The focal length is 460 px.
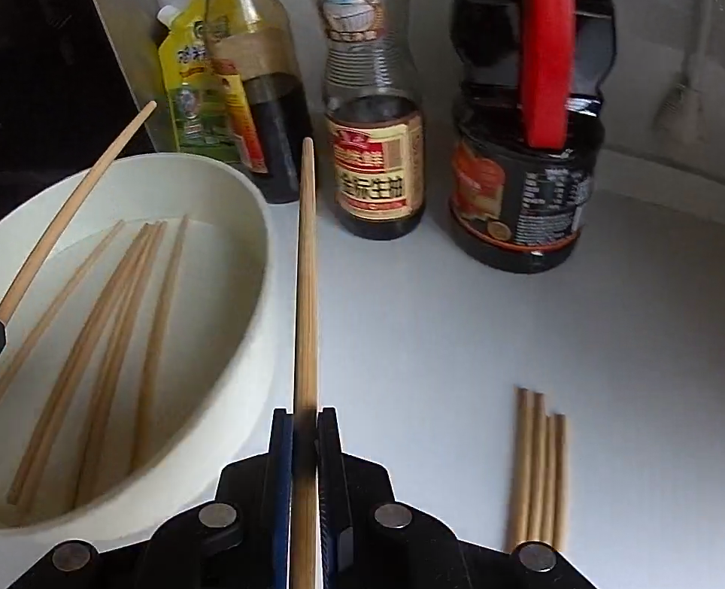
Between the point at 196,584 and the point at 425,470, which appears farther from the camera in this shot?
the point at 425,470

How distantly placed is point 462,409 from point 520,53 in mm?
200

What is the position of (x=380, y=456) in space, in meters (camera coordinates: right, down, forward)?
(0.011, 0.087, 0.239)

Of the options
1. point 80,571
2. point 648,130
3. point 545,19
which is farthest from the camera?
point 648,130

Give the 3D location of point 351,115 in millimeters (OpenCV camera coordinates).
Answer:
(-5, -112, 274)

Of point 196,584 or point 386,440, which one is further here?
point 386,440

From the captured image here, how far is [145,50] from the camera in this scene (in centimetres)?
37.2

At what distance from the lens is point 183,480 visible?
186 mm

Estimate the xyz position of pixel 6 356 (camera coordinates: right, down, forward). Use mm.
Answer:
(-265, 44, 270)

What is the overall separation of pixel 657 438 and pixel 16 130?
30.15 inches

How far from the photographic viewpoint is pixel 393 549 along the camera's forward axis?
0.234 ft

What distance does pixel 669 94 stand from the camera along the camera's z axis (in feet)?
0.962

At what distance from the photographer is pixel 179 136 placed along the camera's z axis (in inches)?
17.57

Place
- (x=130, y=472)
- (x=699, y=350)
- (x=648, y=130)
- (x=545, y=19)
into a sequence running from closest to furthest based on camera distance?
(x=545, y=19) < (x=130, y=472) < (x=699, y=350) < (x=648, y=130)

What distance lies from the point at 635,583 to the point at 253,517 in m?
0.221

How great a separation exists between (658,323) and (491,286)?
0.128 meters

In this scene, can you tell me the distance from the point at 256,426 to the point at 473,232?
0.190 metres

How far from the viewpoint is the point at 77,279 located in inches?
12.30

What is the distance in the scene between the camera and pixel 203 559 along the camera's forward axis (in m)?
0.062

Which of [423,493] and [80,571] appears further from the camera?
[423,493]

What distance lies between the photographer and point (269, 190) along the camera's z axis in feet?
1.241

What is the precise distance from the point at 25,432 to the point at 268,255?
19.7 centimetres

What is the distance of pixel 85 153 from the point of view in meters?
0.446
